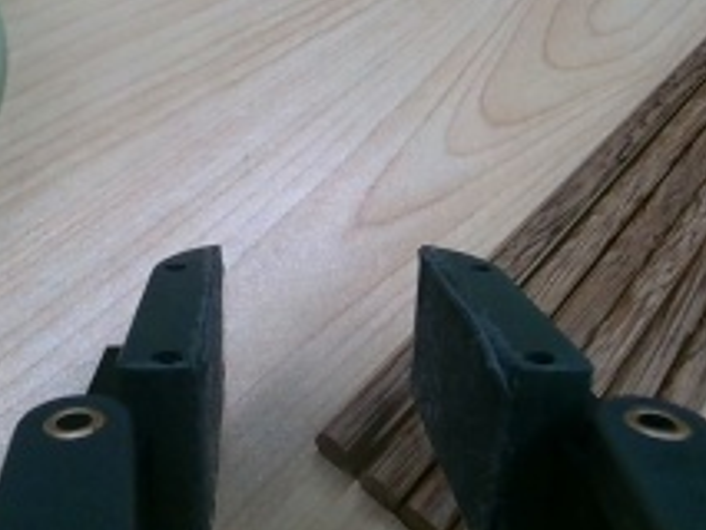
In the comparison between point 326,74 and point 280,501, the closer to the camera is point 280,501.
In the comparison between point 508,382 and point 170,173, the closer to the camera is point 508,382.
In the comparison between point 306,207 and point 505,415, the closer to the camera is point 505,415.
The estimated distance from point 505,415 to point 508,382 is 3 millimeters.
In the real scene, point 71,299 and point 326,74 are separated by 82 millimeters, point to point.
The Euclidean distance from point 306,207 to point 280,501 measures 60 millimeters.
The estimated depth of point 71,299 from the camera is 122 millimeters.
